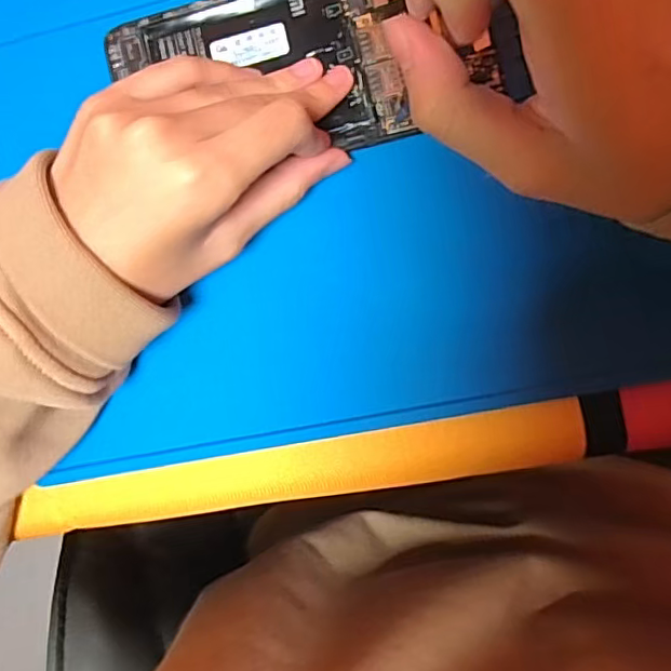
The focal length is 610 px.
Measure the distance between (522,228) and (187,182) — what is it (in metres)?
0.133

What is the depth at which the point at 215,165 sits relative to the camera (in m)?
0.172

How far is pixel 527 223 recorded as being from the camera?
23.9cm

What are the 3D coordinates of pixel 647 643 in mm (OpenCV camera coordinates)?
(145, 142, 341)

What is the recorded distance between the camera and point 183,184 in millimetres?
170

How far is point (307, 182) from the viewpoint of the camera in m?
0.221

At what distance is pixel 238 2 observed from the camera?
0.741 feet

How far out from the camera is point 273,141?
0.183 m

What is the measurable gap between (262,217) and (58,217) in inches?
2.77

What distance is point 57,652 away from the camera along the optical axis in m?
0.452

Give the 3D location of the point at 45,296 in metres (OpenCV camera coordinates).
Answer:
(-0.096, -0.014, 0.190)

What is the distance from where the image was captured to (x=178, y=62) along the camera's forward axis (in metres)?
0.199

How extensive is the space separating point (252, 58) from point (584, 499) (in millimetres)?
362

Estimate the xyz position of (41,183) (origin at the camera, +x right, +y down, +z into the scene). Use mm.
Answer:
(-98, -52, 187)

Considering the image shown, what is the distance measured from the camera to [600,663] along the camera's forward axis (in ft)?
1.085
